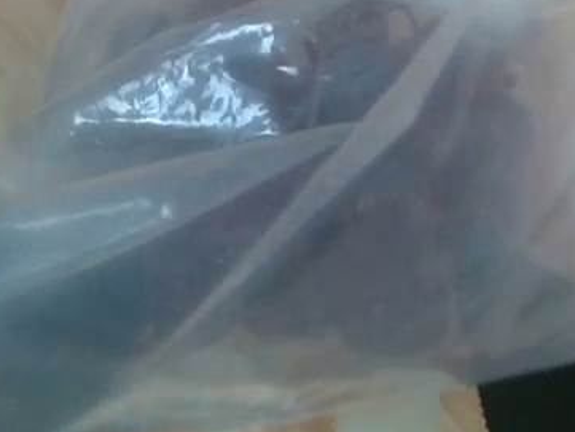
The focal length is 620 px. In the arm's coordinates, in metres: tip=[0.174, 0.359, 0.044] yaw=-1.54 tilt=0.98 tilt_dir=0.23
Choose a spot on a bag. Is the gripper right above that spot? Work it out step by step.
Bag: at (410, 104)
Spot straight below the gripper: (318, 246)
Gap right in the picture ≈ 0.024 m
Gap up in the picture ≈ 0.037 m
Picture right, in the arm's axes = (cos(yaw), sin(yaw)) = (cos(-1.54), sin(-1.54)) = (0.031, -1.000)
Picture up, in the arm's axes = (-sin(yaw), cos(yaw)) = (1.000, 0.031)
Move = gap right × picture right + gap up × picture up = 0.024 × (0.031, -1.000) + 0.037 × (1.000, 0.031) = (0.038, -0.023) m
Target = tip + move = (0.174, 0.359) + (0.038, -0.023) = (0.212, 0.336) m
Length of the move = √(0.038² + (-0.023)²) = 0.044 m
Lined up (within 0.02 m)? 0.044 ≥ 0.02, so no
